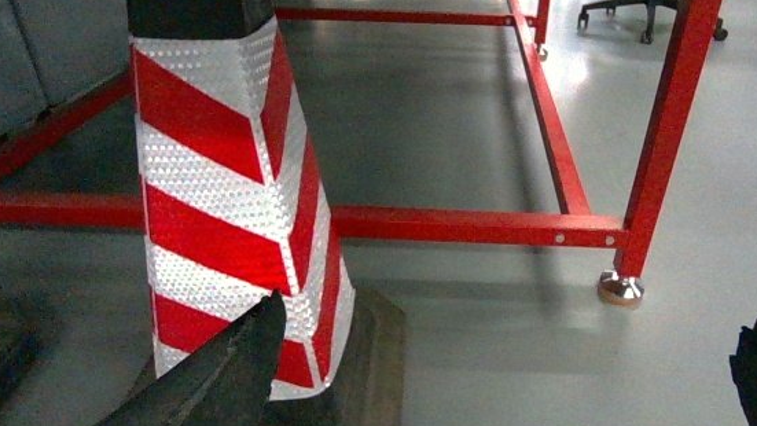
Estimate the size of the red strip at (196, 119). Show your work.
True span ≈ 12.0 cm
Edge pixels: (136, 83), (257, 156)
Span in the image = √((257 - 136)² + (156 - 83)²) = 141 px
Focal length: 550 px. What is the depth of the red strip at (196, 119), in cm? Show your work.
Depth = focal length × true span / span in the image = 550 × 12.0 / 141 = 46.8 cm
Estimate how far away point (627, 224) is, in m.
0.88
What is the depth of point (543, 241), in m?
0.88
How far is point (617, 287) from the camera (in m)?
0.94
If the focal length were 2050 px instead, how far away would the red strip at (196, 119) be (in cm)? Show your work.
Depth = focal length × true span / span in the image = 2050 × 12.0 / 141 = 174.5 cm
